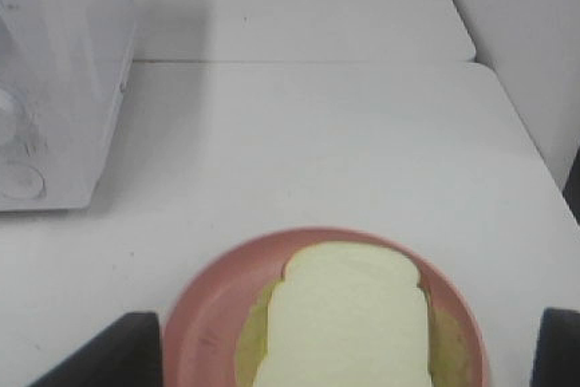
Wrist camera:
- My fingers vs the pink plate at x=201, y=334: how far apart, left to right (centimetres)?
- 9 cm left, roughly.
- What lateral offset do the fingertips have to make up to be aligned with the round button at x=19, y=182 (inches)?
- 9 in left, approximately.
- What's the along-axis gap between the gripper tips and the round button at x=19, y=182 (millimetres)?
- Still 367 mm.
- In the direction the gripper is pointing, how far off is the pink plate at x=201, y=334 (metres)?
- 0.28 m forward.
